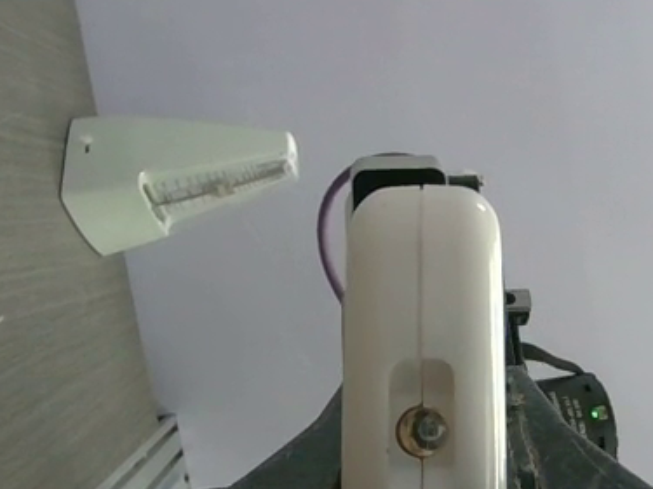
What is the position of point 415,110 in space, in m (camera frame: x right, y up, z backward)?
(0.102, 0.150, -0.846)

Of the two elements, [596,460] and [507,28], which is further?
[507,28]

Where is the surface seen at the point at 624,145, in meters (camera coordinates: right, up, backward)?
(0.346, 0.117, -0.835)

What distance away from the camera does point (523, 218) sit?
846 millimetres

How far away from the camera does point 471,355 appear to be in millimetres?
76

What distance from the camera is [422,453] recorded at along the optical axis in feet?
0.24

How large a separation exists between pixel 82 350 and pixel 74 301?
0.04m

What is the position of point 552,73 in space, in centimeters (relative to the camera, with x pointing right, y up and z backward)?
(25.9, 19.5, -83.5)

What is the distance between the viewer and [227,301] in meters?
0.87

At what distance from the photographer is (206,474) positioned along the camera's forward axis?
2.941 ft

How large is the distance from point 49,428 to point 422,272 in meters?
0.58

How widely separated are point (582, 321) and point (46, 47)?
619 millimetres

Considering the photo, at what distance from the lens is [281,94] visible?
2.799 feet

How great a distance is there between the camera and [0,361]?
553mm

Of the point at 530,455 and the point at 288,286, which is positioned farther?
the point at 288,286

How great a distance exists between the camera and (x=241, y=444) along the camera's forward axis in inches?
34.97

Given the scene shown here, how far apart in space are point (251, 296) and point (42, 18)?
337mm

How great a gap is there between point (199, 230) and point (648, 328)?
531 mm

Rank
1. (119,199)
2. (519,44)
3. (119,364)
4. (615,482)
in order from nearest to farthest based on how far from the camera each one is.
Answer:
(615,482) → (119,199) → (119,364) → (519,44)

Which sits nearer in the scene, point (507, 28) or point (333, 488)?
point (333, 488)

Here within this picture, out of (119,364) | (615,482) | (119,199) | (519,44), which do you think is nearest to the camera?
(615,482)

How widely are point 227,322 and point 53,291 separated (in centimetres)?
24.8

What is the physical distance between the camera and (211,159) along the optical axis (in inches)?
28.28
